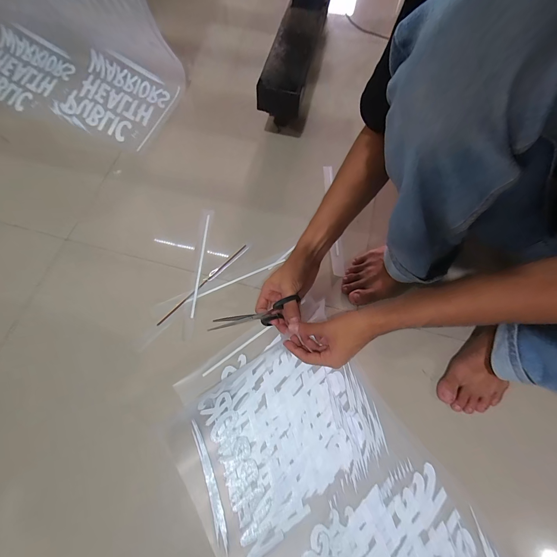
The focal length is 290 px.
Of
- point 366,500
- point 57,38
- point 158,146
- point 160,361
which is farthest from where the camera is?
point 57,38

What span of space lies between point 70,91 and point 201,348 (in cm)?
79.0

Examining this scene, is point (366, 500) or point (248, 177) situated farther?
point (248, 177)

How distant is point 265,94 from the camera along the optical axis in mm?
602

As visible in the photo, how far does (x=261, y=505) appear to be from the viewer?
44.1 cm

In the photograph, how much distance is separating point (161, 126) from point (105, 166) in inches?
6.43

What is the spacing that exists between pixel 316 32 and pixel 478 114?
64.1cm

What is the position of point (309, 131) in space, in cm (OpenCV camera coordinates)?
(7.7, -36.5, 73.1)

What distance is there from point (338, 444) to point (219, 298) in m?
0.324

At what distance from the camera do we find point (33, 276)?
0.555m

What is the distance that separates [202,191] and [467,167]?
533 mm

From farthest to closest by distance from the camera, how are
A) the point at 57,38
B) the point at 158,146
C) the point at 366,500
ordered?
the point at 57,38, the point at 158,146, the point at 366,500

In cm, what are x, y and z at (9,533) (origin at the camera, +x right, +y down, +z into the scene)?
(-40.5, 38.3, 44.2)

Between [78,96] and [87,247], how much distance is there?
1.568 ft

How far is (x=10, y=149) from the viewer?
0.712 metres

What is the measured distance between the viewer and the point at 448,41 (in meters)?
0.192

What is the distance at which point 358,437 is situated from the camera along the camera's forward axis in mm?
478

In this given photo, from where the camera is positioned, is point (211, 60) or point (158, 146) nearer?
point (158, 146)

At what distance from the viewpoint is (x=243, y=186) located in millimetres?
683

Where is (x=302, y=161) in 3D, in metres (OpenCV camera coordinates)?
(0.059, -0.281, 0.708)

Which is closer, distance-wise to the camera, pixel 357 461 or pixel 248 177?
pixel 357 461

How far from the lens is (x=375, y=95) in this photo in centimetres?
39.4

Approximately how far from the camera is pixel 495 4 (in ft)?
0.583
